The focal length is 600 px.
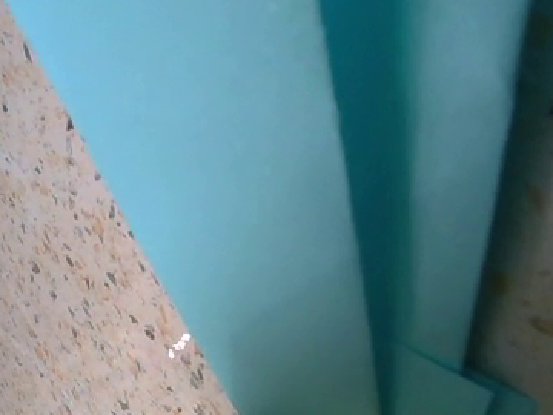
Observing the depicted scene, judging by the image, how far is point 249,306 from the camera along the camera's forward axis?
77 millimetres

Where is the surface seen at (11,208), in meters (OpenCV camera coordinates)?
(-0.060, 0.000, 0.133)

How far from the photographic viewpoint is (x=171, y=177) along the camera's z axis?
0.260ft

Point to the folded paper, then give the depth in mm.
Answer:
(249, 111), 66 mm

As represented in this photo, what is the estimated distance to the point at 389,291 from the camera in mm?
61

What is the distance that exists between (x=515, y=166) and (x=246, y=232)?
0.033 m

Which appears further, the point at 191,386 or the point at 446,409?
the point at 191,386

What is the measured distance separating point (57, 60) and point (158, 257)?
0.032 m

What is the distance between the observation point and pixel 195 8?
6.6cm

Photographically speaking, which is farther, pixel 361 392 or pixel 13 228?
pixel 13 228

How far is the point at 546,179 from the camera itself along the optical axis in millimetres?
48

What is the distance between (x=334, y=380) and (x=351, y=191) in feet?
0.080

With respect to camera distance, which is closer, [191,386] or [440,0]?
[440,0]

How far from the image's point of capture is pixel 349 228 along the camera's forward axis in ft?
0.202

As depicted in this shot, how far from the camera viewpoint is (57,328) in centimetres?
13.7

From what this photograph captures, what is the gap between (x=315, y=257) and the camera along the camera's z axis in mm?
66

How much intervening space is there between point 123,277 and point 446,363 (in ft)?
0.206

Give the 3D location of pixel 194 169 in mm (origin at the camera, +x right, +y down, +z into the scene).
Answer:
(-10, -5, 75)
